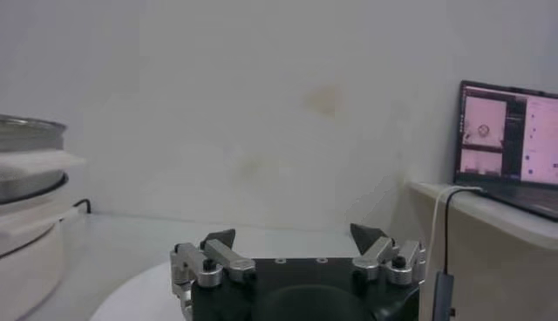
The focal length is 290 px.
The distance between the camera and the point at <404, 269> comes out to 14.8 cm.
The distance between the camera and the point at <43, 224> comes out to 29.8 cm.
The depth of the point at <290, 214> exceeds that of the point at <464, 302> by 20.8 cm.
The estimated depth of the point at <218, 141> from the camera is 66.9 cm.
